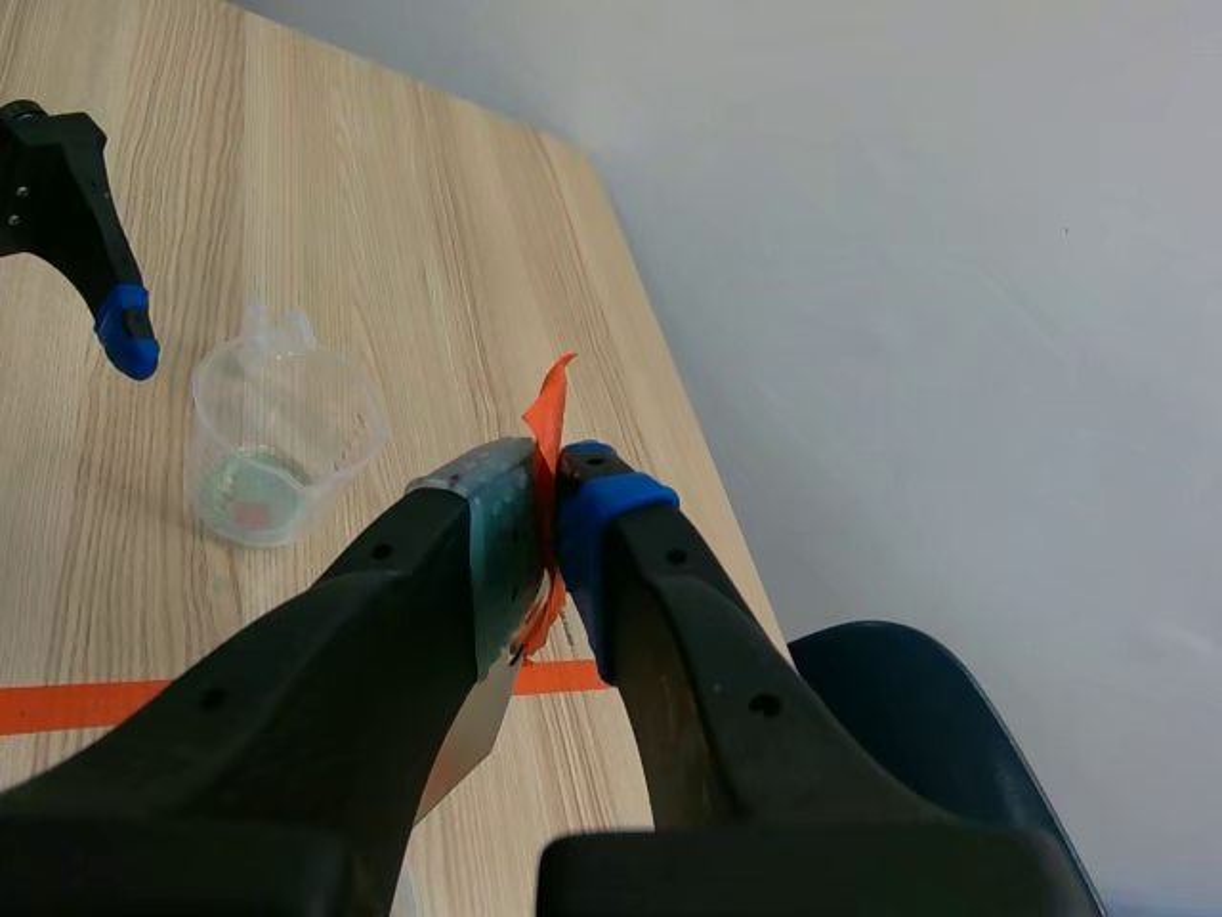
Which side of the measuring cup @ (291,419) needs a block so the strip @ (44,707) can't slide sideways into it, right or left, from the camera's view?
left
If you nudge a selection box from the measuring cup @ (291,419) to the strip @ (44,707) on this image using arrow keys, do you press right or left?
left
